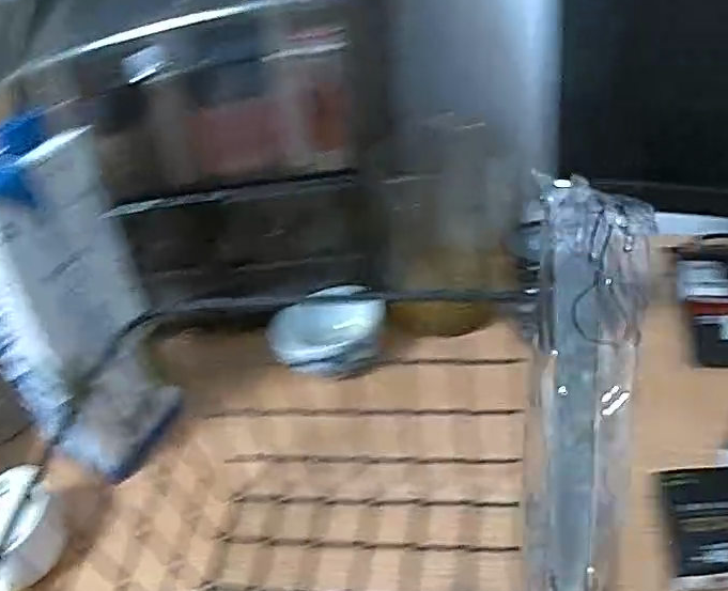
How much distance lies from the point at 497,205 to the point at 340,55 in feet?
0.451

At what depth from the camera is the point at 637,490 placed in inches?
12.14

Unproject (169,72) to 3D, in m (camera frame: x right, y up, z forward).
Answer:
(-0.128, 0.143, 0.388)

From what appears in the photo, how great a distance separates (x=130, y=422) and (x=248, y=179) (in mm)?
166

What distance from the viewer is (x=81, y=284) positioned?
1.134ft

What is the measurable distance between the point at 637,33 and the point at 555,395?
249mm

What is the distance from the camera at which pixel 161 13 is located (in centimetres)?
38.6

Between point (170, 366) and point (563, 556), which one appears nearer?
point (563, 556)

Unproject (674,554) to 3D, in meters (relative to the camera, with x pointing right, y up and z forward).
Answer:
(0.137, -0.115, 0.254)

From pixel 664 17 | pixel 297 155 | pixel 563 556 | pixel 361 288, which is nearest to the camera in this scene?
pixel 563 556

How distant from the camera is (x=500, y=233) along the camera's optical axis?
0.421 metres

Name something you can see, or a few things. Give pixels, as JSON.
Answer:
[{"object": "clear plastic wrapper", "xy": [583, 387]}, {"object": "black wire basket", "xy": [386, 419]}]

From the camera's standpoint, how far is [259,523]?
34.0 centimetres

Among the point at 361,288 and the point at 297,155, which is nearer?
the point at 297,155

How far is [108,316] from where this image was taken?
0.364 metres

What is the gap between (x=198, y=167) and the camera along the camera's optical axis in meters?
0.423

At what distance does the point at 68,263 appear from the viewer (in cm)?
33.6

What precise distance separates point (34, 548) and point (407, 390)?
0.247 metres
